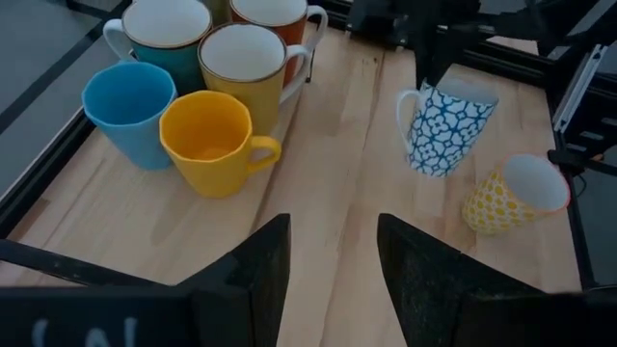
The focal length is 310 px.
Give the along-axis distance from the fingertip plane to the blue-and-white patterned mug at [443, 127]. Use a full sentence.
To be level with the blue-and-white patterned mug at [443, 127], the gripper must still advance 27.6 centimeters.

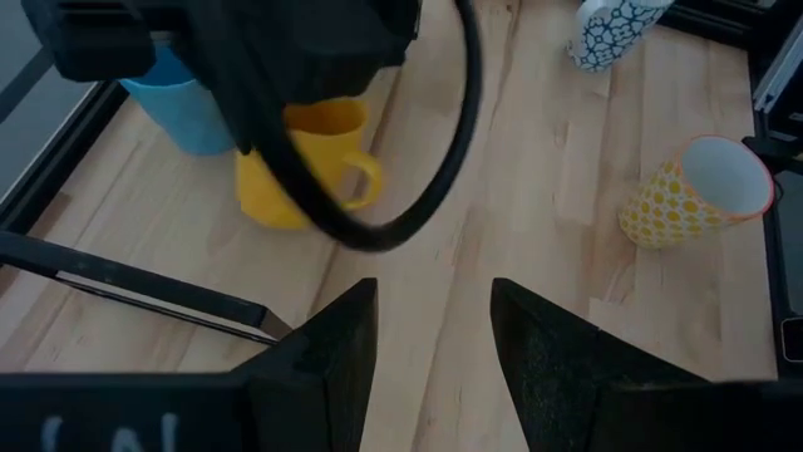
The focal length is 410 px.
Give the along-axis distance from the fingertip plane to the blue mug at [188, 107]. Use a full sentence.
To be level with the blue mug at [188, 107], the gripper must still advance 21.9 centimeters.

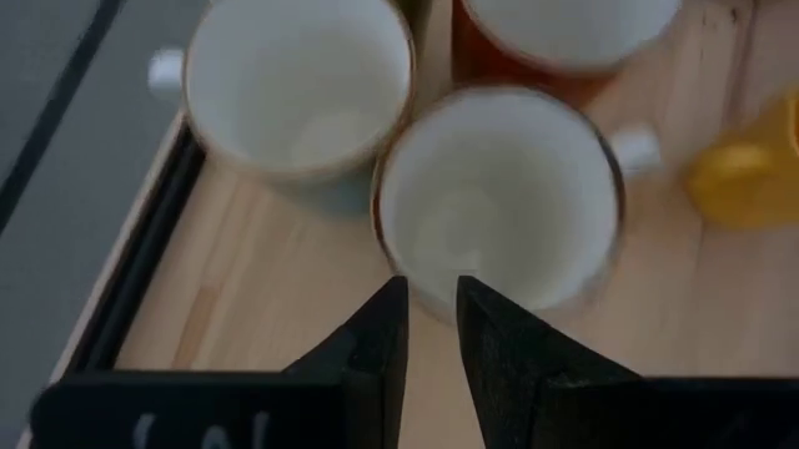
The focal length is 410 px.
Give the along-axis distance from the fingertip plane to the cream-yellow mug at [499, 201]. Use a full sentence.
To be level with the cream-yellow mug at [499, 201], the gripper must still advance 5.0 centimeters.

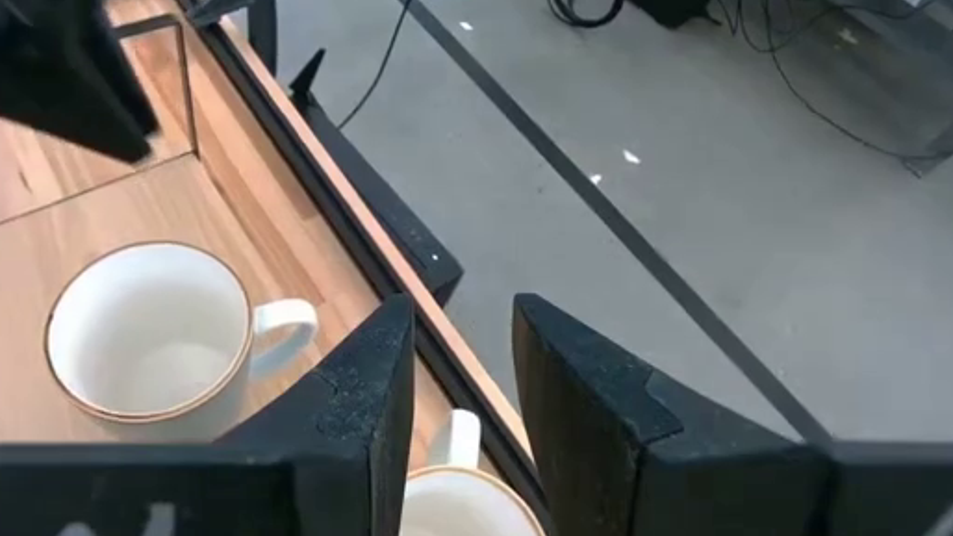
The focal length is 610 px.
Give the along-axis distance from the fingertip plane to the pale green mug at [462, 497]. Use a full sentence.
To be level with the pale green mug at [462, 497], the gripper must still advance 11.9 centimeters.

